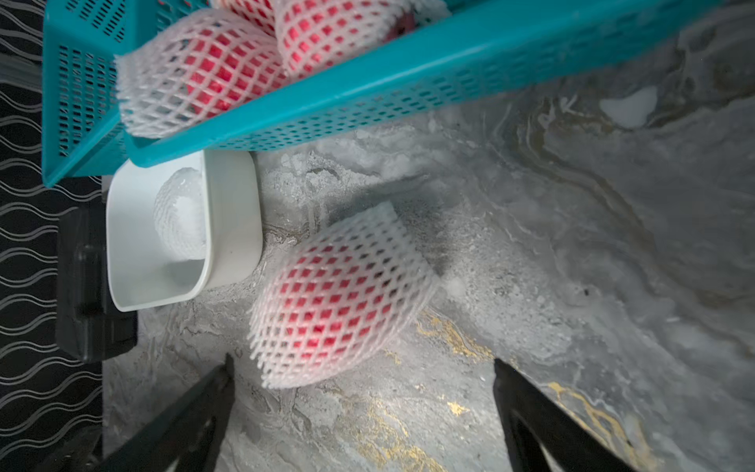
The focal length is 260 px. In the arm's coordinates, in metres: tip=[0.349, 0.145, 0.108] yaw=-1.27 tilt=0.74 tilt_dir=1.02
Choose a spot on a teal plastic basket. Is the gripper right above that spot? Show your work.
Teal plastic basket: pixel (504, 45)
Where the gripper would land: (442, 321)
Offset right in the image ≈ 0.048 m
Offset up in the image ≈ 0.094 m
Image right, in the arm's axes = (cos(yaw), sin(yaw)) = (cos(-1.27), sin(-1.27)) = (0.296, -0.955)
Image up, in the arm's axes = (-sin(yaw), cos(yaw)) = (0.955, 0.296)
Move = offset right × image right + offset up × image up = 0.048 × (0.296, -0.955) + 0.094 × (0.955, 0.296) = (0.104, -0.018) m
Goal = tip + move = (0.349, 0.145) + (0.104, -0.018) = (0.453, 0.127) m
Distance to move = √(0.104² + (-0.018)²) = 0.106 m
Lined up (within 0.02 m)? 0.106 ≥ 0.02, so no
